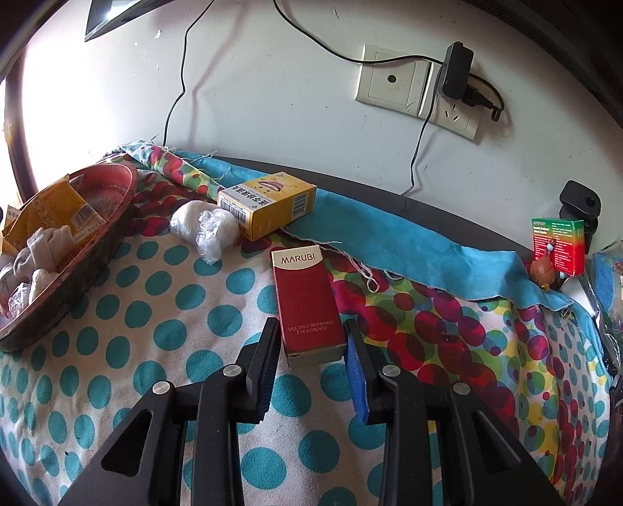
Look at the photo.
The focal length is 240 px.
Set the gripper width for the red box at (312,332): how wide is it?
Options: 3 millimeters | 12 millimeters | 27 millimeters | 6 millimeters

27 millimeters

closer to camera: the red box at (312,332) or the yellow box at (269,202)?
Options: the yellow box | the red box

the red box

